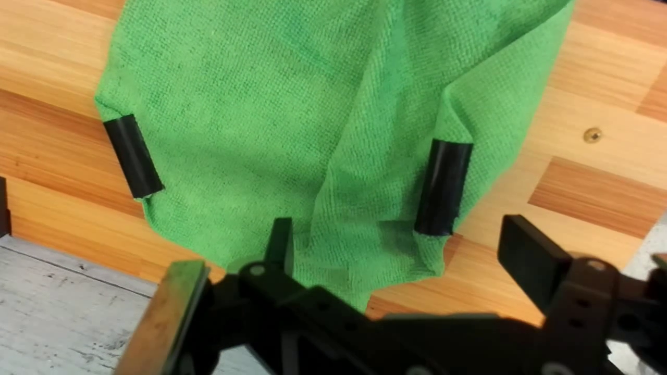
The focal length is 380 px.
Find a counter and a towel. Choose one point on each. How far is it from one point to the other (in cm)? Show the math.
Counter: pixel (600, 198), depth: about 20.1 cm
Towel: pixel (234, 130), depth: about 21.6 cm
Difference across the image: about 20.0 cm
Depth difference = 21.6 - 20.1 = 1.5 cm
Total distance = sqrt(difference across the image^2 + depth difference^2) = sqrt(20.0^2 + 1.5^2) = 20.1 cm
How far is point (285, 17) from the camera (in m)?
0.188
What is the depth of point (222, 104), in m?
0.211
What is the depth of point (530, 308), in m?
0.231
